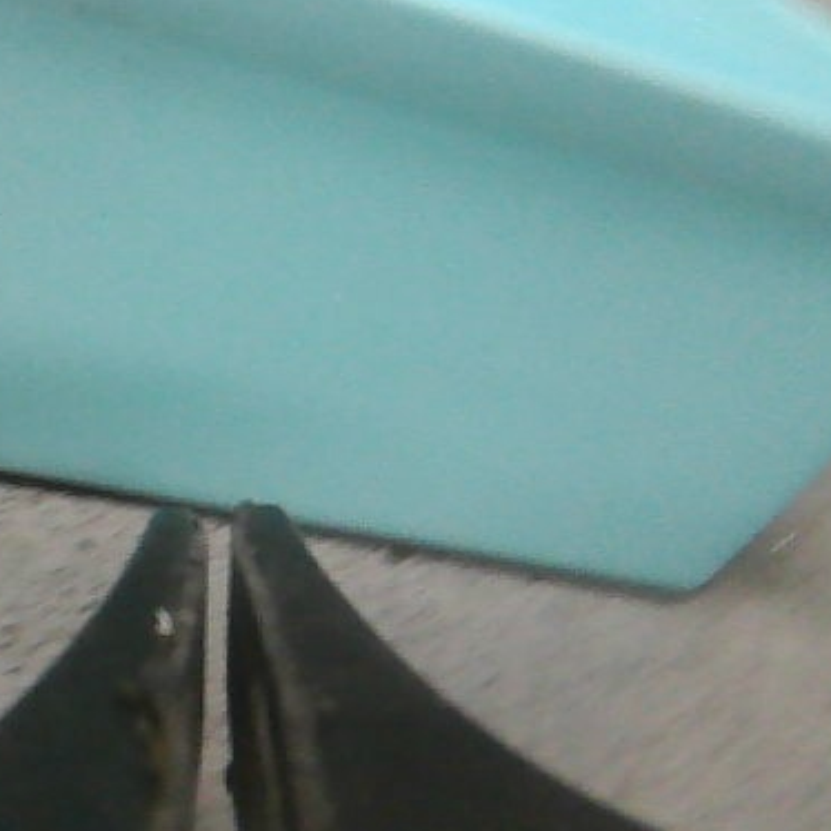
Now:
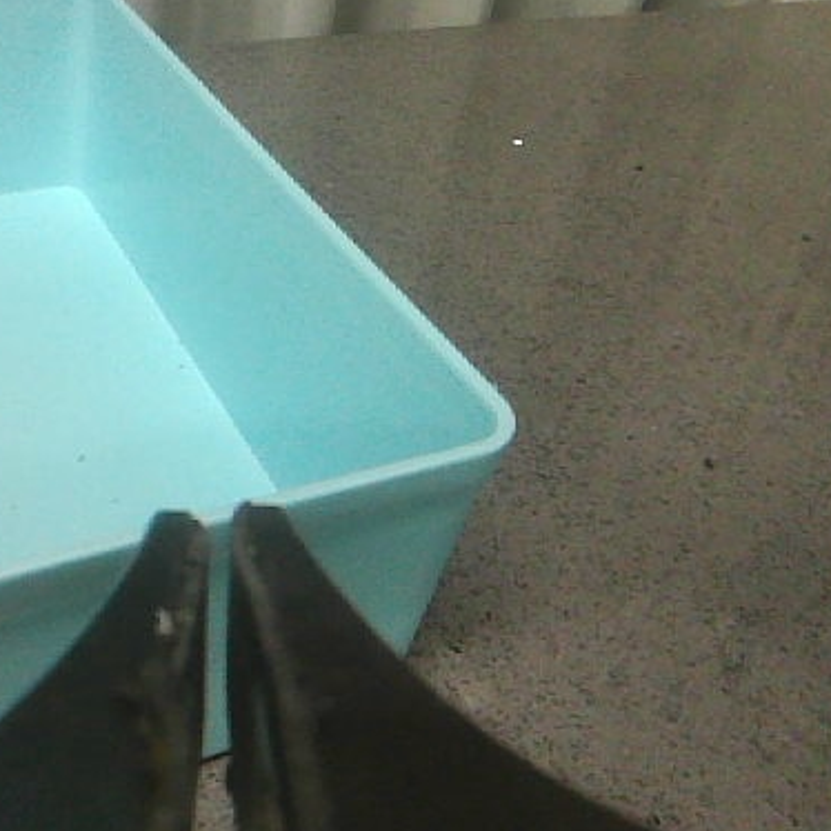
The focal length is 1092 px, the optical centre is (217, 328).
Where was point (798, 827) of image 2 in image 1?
out of view
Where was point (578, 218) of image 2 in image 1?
out of view
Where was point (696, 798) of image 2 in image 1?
out of view
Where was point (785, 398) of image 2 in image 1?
out of view
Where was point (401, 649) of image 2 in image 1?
[763, 512]
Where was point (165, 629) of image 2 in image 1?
on the gripper
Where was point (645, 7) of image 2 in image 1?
out of view
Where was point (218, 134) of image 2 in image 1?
out of view
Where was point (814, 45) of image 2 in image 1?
out of view
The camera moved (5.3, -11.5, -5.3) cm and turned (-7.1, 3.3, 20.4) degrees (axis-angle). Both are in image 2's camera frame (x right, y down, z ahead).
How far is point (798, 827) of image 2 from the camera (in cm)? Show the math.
In image 1: out of view, so can't triangulate
Depth by eye ≈ 29.3 cm
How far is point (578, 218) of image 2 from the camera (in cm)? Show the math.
In image 1: out of view, so can't triangulate
Depth by eye ≈ 55.7 cm
